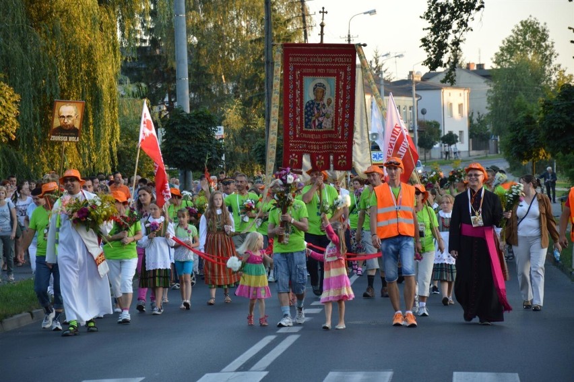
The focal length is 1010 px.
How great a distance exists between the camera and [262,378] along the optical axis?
8.66m

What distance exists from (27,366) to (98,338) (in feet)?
6.43

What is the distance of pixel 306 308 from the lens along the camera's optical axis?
14.2m

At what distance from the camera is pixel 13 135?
17.7 meters

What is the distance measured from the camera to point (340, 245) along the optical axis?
40.1 feet

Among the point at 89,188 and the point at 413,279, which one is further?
the point at 89,188

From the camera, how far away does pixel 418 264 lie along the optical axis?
555 inches

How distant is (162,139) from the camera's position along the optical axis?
3034cm

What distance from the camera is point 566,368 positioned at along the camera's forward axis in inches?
353

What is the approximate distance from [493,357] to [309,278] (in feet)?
31.3

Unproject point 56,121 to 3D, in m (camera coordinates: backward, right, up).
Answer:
(-21.83, -4.98, 1.51)

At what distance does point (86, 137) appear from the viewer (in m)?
26.3

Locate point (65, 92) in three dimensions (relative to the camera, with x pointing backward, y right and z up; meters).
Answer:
(-25.88, -5.68, 2.53)

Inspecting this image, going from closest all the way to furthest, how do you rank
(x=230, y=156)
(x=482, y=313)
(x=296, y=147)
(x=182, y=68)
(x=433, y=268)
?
(x=482, y=313) < (x=433, y=268) < (x=296, y=147) < (x=182, y=68) < (x=230, y=156)

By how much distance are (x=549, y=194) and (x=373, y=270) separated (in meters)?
34.7

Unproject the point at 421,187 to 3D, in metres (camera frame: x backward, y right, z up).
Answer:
(-14.08, 1.88, 0.05)

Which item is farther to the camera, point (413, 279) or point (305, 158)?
point (305, 158)

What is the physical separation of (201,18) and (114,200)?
43.3 metres

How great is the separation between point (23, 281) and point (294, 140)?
5.71 m

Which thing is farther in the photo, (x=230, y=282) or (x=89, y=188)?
(x=89, y=188)

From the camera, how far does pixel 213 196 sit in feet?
52.4

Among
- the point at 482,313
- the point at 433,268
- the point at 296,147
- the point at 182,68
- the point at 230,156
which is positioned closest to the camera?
the point at 482,313

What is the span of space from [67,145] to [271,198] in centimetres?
1285
